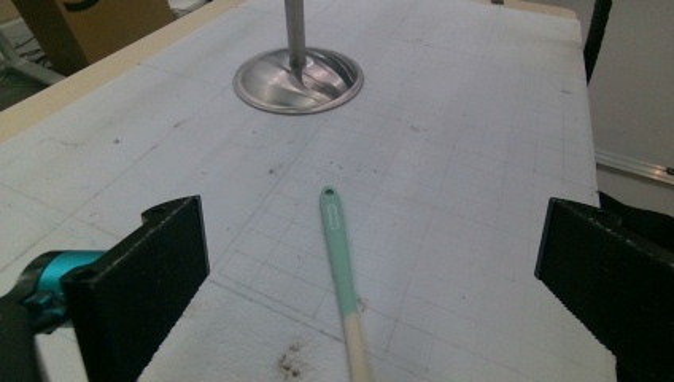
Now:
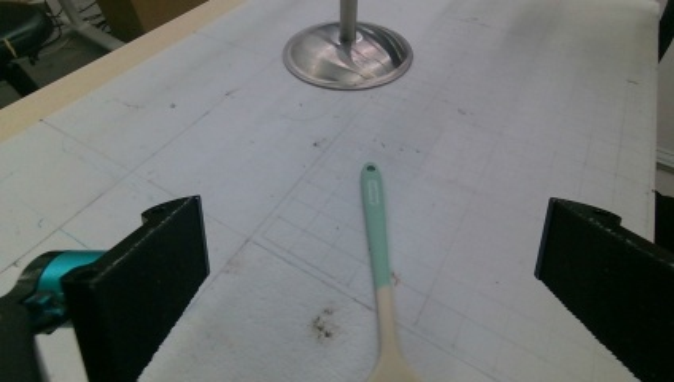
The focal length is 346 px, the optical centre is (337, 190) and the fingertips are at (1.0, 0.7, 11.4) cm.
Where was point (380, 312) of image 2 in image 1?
[349, 342]
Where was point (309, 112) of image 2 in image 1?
[263, 139]
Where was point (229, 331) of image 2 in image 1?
out of view
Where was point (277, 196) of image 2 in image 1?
[233, 229]
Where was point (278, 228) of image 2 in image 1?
[237, 263]
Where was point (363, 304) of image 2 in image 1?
[330, 336]
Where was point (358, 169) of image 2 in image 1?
[316, 194]
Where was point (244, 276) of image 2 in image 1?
[201, 319]
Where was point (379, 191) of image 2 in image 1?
[339, 215]
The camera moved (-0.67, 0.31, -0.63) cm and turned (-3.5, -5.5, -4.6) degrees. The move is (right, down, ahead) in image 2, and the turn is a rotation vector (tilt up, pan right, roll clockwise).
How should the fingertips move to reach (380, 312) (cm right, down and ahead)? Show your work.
Same point in image 1: (349, 342)
Lens distortion: small
With the camera's turn undone = (349, 342) rotated by (3.5, 5.5, 4.6) degrees = (371, 320)
Shift in x = 371 − 380 = -9 px, too small to triangulate
Estimated depth ≈ 21.0 cm
Right of the camera = (x − centre x) × depth / focal length = (380 − 337) × 21.0 / 346 = 2.6 cm
Down from the camera = (y − centre y) × depth / focal length = (312 − 190) × 21.0 / 346 = 7.4 cm
Offset = (right, down, depth) − fingertips = (2.6, 7.4, 21.0) − (1.0, 0.7, 11.4) = (1.6, 6.7, 9.6) cm
Is that point where the fingertips would close? no
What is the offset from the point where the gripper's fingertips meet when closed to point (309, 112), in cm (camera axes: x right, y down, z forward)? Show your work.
Same point in image 1: (263, 139)
Lens distortion: small
With the camera's turn undone = (263, 139) rotated by (3.5, 5.5, 4.6) degrees = (302, 114)
Shift in x = 302 − 309 = -7 px, too small to triangulate
Estimated depth ≈ 33.3 cm
Right of the camera = (x − centre x) × depth / focal length = (309 − 337) × 33.3 / 346 = -2.7 cm
Down from the camera = (y − centre y) × depth / focal length = (112 − 190) × 33.3 / 346 = -7.5 cm
Offset = (right, down, depth) − fingertips = (-2.7, -7.5, 33.3) − (1.0, 0.7, 11.4) = (-3.7, -8.2, 21.9) cm
Is that point where the fingertips would close? no
